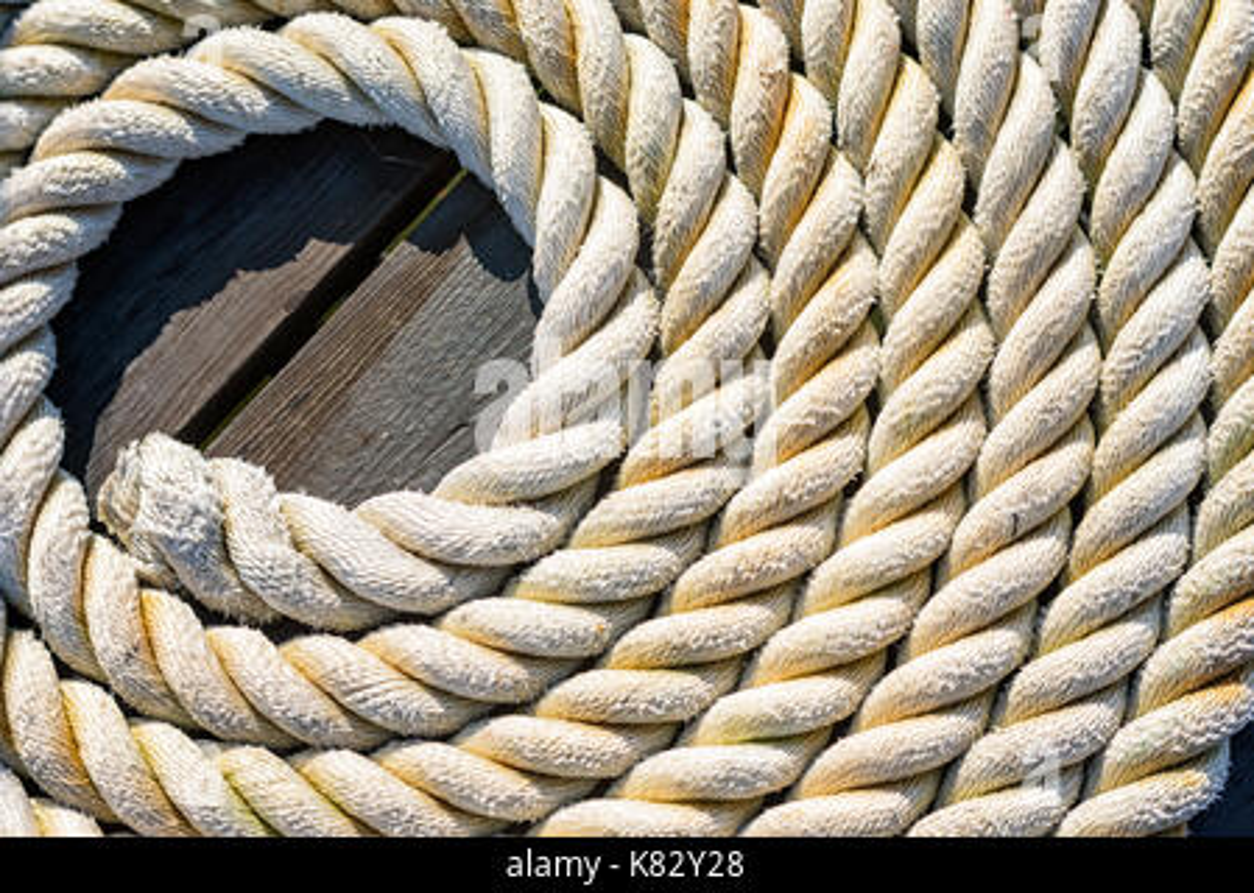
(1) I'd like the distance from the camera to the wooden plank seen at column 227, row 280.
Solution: 32.2 inches.
